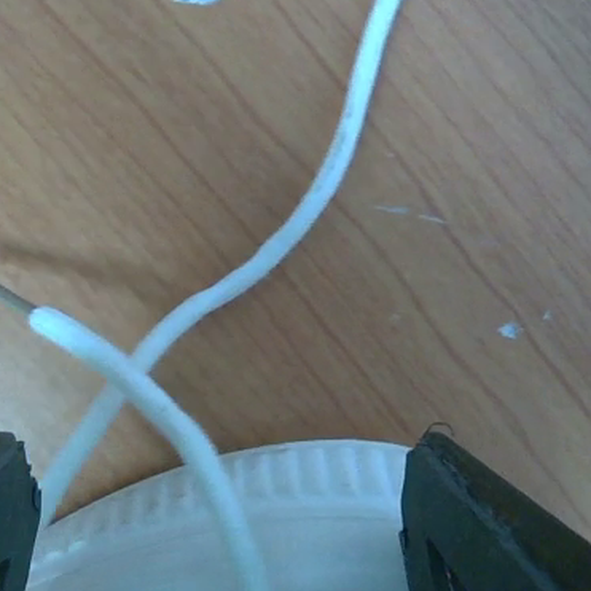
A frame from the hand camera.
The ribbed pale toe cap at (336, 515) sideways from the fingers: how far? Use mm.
27 millimeters right, roughly.
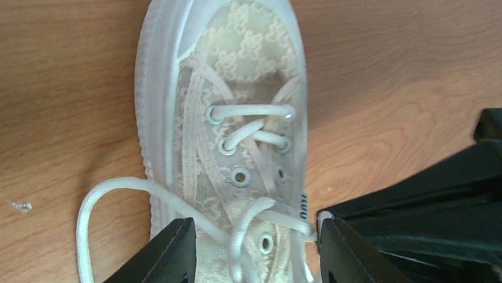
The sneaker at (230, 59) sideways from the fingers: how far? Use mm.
16 millimeters left, roughly.
